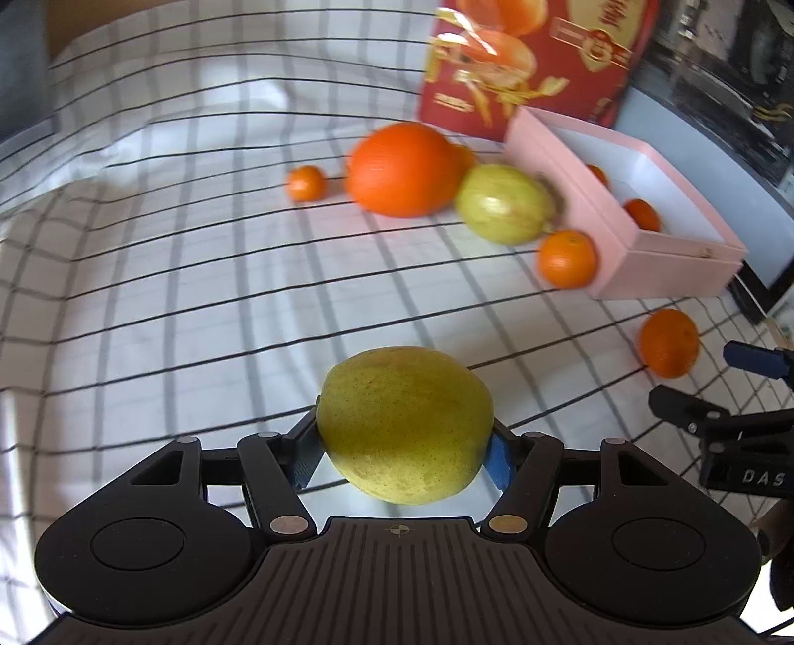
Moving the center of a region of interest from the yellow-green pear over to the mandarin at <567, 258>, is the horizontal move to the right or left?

right

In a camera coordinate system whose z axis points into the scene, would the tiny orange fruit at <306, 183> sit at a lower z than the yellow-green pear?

no

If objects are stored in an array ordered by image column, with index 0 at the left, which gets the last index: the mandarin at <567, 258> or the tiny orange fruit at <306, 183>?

the mandarin

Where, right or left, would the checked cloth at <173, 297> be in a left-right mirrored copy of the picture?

right

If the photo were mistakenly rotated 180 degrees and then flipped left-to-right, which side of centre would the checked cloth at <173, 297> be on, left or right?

left

